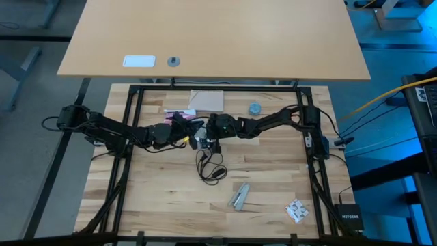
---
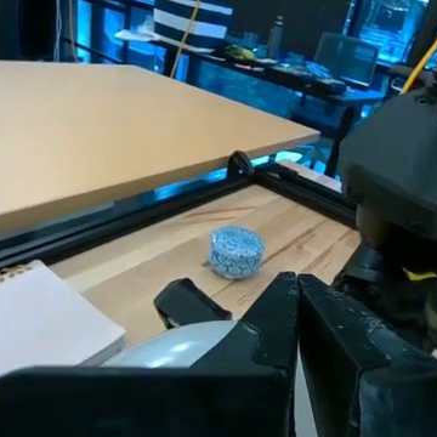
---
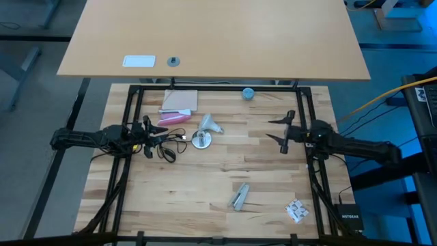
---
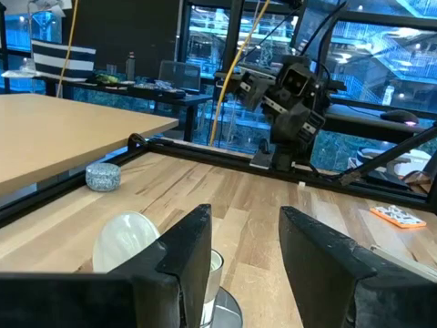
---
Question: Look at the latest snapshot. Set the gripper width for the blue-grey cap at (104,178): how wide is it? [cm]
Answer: Close to 6.2 centimeters.

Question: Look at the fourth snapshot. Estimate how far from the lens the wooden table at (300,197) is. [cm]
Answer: The depth is 65.4 centimeters.

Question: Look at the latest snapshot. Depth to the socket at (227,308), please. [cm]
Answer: Roughly 31.4 centimeters from the viewpoint.

